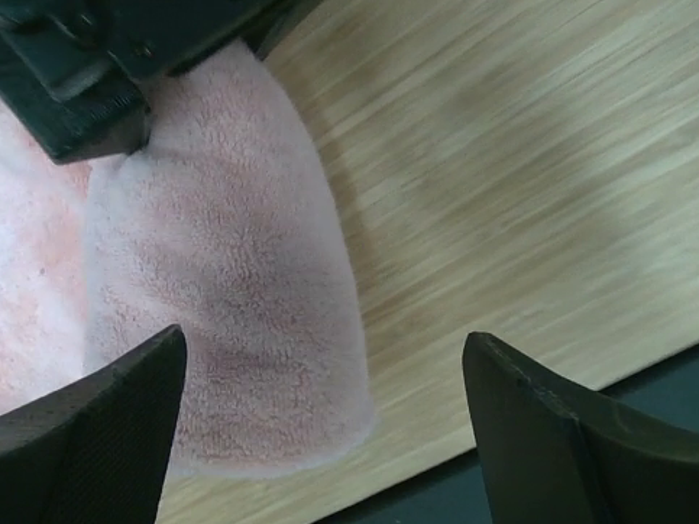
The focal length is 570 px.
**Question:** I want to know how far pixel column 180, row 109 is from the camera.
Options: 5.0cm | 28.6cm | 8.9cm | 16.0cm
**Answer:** 16.0cm

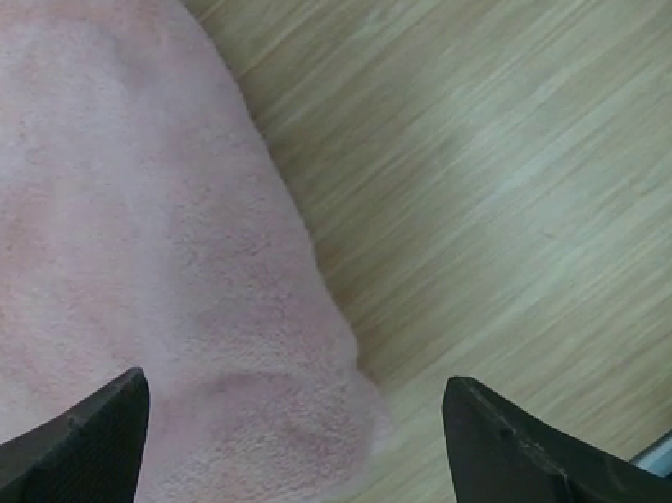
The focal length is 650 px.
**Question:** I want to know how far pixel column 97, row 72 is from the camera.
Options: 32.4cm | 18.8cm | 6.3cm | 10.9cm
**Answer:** 18.8cm

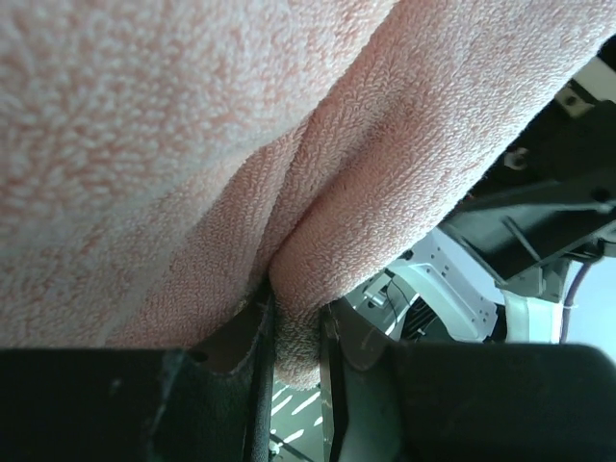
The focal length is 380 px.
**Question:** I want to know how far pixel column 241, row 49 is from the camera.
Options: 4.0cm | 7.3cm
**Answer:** 7.3cm

